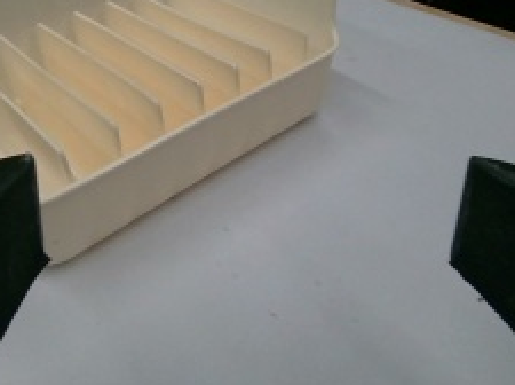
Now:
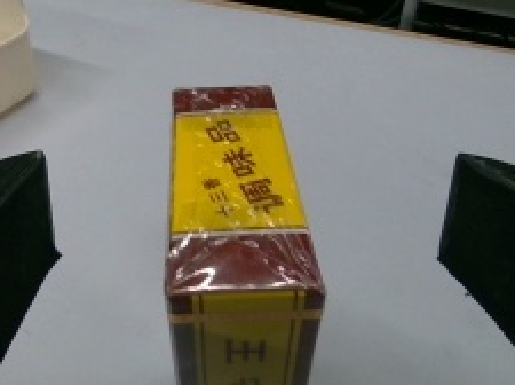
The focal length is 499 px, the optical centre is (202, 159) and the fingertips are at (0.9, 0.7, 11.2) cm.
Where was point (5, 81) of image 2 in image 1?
[301, 98]
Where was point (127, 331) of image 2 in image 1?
out of view
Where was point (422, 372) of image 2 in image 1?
out of view
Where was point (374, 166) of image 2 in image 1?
out of view
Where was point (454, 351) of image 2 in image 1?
out of view
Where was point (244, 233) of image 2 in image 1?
out of view
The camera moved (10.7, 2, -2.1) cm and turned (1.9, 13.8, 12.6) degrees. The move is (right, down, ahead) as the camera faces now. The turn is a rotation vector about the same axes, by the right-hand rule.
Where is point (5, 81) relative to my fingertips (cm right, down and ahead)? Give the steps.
Match in image 1: (301, 98)
Lens distortion: small
Corrected for the turn = (301, 98) rotated by (-1.9, -13.8, -12.6) degrees = (167, 109)
Disparity in x = 167 − 5 = 162 px
Pixels from centre = 167 − 202 = -35 px
Depth = (focal length × move right − pixels from centre × move ahead) / disparity = (499 × 10.7 − (-35) × (-2.1)) / 162 = (5339.3 − 73.5) / 162 = 5265.8 / 162 = 32.5 cm
Right of the camera = (x − centre x) × depth / focal length = (5 − 202) × 32.5 / 499 = -12.8 cm
Down from the camera = (y − centre y) × depth / focal length = (81 − 159) × 32.5 / 499 = -5.1 cm
Offset = (right, down, depth) − fingertips = (-12.8, -5.1, 32.5) − (0.9, 0.7, 11.2) = (-13.7, -5.8, 21.3) cm
Is that point where the fingertips would close? no
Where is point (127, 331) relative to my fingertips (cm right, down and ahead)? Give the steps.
Match in image 1: out of view, so can't triangulate
Depth by eye ≈ 20.7 cm
Right of the camera = (x − centre x) × depth / focal length = (127 − 202) × 20.7 / 499 = -3.1 cm
Down from the camera = (y − centre y) × depth / focal length = (331 − 159) × 20.7 / 499 = 7.1 cm
Offset = (right, down, depth) − fingertips = (-3.1, 7.1, 20.7) − (0.9, 0.7, 11.2) = (-4.0, 6.4, 9.5) cm
Is that point where the fingertips would close? no
